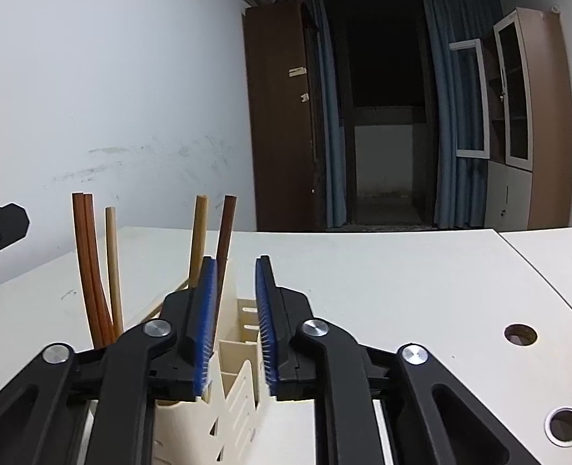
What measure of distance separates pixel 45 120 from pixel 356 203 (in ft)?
9.953

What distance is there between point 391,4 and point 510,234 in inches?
112.79

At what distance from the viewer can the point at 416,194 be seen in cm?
332.6

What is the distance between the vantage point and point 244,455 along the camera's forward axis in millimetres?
244

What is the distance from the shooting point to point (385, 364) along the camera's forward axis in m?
0.073

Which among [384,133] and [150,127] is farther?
[384,133]

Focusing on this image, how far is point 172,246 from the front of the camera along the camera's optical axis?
0.853 m

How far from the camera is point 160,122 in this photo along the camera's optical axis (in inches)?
47.69

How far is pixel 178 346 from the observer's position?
76 millimetres

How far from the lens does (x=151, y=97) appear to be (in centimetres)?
112.7

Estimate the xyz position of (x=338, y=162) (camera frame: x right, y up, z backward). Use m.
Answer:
(0.505, 0.646, -3.047)

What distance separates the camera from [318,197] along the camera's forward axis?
237.8cm

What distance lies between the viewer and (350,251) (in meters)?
0.770

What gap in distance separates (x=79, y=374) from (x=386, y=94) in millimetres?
3424

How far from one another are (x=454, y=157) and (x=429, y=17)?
52.59 inches

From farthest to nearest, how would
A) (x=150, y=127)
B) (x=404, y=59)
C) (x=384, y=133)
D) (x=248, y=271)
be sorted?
(x=384, y=133)
(x=404, y=59)
(x=150, y=127)
(x=248, y=271)

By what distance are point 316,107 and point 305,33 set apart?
0.551m

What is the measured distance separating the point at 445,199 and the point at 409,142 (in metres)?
0.765

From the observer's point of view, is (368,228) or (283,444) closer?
(283,444)

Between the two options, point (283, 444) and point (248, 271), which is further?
point (248, 271)

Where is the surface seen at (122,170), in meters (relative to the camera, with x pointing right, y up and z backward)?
(-0.561, 0.207, -1.017)

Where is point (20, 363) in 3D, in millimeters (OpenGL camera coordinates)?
(-366, -209, -330)

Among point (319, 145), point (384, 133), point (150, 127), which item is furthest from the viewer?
point (384, 133)
